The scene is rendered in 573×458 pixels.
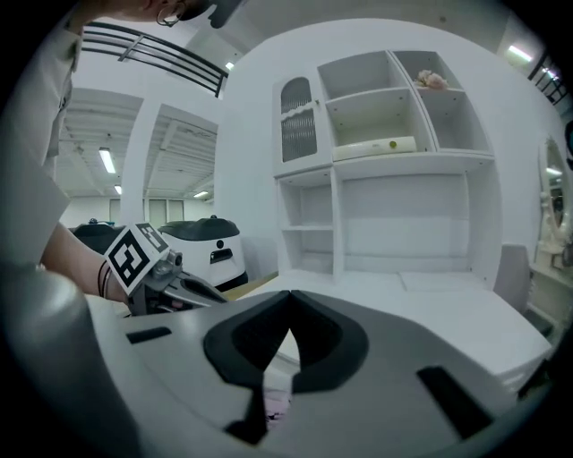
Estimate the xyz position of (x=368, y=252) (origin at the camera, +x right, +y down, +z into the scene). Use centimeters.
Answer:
(42.5, 14.2, 65.9)

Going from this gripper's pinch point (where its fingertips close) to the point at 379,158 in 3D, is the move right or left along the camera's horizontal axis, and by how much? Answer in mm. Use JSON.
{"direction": "right", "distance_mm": 330}

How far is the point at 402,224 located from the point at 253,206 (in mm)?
1026

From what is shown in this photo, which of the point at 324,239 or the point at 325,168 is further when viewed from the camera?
the point at 324,239

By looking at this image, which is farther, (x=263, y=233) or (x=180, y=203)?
(x=180, y=203)

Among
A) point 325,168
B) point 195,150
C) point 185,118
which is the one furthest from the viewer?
point 195,150

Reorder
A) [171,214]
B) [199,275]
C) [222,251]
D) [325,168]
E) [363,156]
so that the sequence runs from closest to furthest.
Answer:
1. [363,156]
2. [325,168]
3. [199,275]
4. [222,251]
5. [171,214]

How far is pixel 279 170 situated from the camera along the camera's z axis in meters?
0.619

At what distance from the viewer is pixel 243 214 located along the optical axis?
1.180 m

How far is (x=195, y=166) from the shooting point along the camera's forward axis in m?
3.053

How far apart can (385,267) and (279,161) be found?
0.760 meters

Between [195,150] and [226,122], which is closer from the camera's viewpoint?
[226,122]

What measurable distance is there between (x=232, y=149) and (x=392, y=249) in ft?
5.259

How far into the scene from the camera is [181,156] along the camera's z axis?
7.712 ft

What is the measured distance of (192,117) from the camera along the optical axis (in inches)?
47.66

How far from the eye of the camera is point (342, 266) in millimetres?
607

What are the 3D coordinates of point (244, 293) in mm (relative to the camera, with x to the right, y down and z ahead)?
(-222, 340, 619)

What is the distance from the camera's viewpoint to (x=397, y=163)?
1.363 feet

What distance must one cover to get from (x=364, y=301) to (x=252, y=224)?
0.958m

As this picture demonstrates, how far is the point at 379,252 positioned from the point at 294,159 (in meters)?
0.633

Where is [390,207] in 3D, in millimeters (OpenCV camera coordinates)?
(516, -98, 589)

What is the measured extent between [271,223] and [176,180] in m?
4.730

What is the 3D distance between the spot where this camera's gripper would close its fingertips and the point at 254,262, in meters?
1.106

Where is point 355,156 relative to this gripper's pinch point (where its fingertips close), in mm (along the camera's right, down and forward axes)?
(258, -315, 341)

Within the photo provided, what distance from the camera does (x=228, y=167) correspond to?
1289mm

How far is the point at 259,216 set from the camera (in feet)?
3.506

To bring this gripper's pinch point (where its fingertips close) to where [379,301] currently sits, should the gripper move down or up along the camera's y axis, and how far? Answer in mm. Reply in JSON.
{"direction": "down", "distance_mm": 205}
